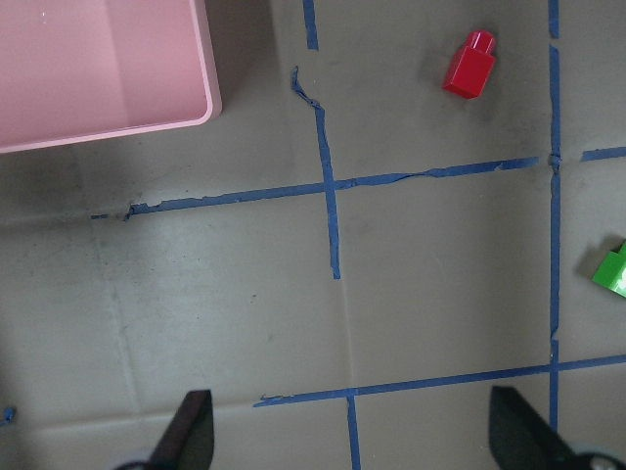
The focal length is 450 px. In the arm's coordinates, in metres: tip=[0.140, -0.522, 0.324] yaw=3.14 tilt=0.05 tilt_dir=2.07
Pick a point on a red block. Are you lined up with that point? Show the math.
Red block: at (472, 63)
Spot straight below the gripper: (319, 242)
Gap right in the picture ≈ 0.145 m
Gap up in the picture ≈ 0.171 m
Picture right, in the arm's axes = (cos(yaw), sin(yaw)) = (cos(3.14), sin(3.14)) = (-1.000, 0.002)
Picture up, in the arm's axes = (-sin(yaw), cos(yaw)) = (-0.002, -1.000)
Move = gap right × picture right + gap up × picture up = 0.145 × (-1.000, 0.002) + 0.171 × (-0.002, -1.000) = (-0.145, -0.171) m
Goal = tip + move = (0.140, -0.522) + (-0.145, -0.171) = (-0.005, -0.693) m
Length of the move = √((-0.145)² + (-0.171)²) = 0.224 m
Lined up (within 0.02 m)? 0.224 ≥ 0.02, so no
